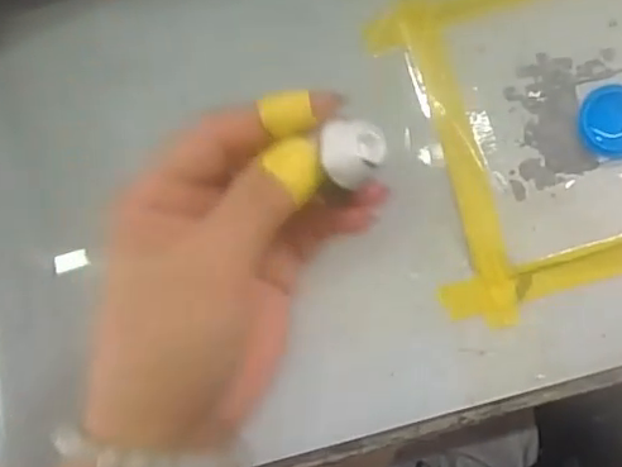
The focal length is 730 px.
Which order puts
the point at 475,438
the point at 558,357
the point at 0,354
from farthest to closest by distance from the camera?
1. the point at 475,438
2. the point at 0,354
3. the point at 558,357

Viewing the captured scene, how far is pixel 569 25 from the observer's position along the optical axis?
11.32 inches

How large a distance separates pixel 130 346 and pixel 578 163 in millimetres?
181

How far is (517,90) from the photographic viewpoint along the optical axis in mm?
295

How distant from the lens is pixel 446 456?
17.63 inches

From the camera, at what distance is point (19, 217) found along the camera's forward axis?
0.36 meters

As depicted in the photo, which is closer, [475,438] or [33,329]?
[33,329]

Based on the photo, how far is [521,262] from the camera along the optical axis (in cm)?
29.5

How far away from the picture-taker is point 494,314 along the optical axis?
29.9 centimetres

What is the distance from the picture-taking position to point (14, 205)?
1.194 feet

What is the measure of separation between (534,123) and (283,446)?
6.87 inches

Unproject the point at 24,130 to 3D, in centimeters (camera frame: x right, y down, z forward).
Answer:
(-12.9, -4.9, 37.0)

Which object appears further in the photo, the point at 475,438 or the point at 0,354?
the point at 475,438

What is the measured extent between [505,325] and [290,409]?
3.93 inches

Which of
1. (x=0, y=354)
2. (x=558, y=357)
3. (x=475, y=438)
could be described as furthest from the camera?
(x=475, y=438)

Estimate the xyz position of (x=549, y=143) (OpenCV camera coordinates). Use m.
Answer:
(0.100, -0.037, 0.290)

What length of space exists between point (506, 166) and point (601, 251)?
5.3 centimetres

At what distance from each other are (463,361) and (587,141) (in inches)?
4.15

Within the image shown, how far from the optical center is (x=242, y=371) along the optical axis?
0.830 feet

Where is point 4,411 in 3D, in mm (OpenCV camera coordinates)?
(-128, 76, 358)

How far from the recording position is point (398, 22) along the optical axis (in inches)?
12.20
